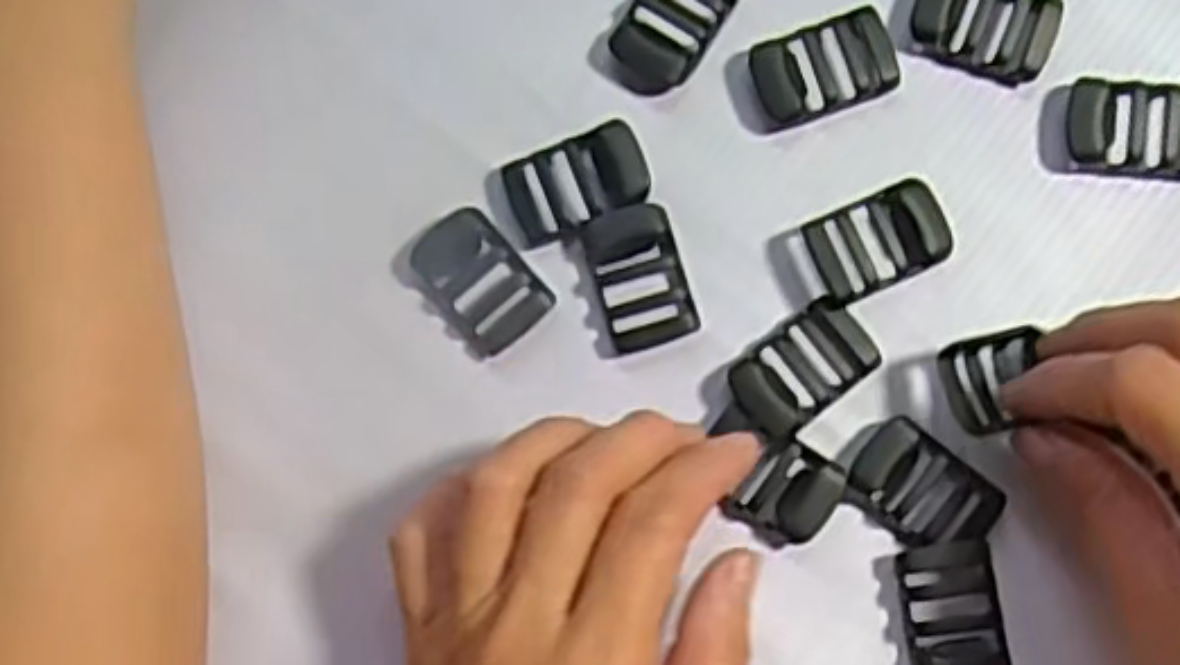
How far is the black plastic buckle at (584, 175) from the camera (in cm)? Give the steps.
Endpoints: (511, 211), (643, 154)
Actual span: about 4.0 cm
Span in pixels = sqrt((643 - 511)^2 + (211 - 154)^2) = 144 px
Focal length: about 1250 px
Distance from the camera = focal length * actual span / span in pixels = 1250 * 4.0 / 144 = 34.7 cm
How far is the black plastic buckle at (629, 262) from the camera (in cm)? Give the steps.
Endpoints: (617, 208), (660, 344)
Actual span: about 3.9 cm
Span in pixels = sqrt((660 - 617)^2 + (344 - 208)^2) = 143 px
Distance from the camera = focal length * actual span / span in pixels = 1250 * 3.9 / 143 = 34.1 cm
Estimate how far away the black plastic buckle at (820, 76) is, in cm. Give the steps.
Endpoints: (755, 92), (892, 44)
Actual span: about 4.0 cm
Span in pixels = sqrt((892 - 755)^2 + (92 - 44)^2) = 145 px
Distance from the camera = focal length * actual span / span in pixels = 1250 * 4.0 / 145 = 34.5 cm
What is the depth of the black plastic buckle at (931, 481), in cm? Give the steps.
Endpoints: (855, 436), (983, 536)
Actual span: about 4.3 cm
Span in pixels = sqrt((983 - 855)^2 + (536 - 436)^2) = 162 px
Distance from the camera = focal length * actual span / span in pixels = 1250 * 4.3 / 162 = 33.2 cm
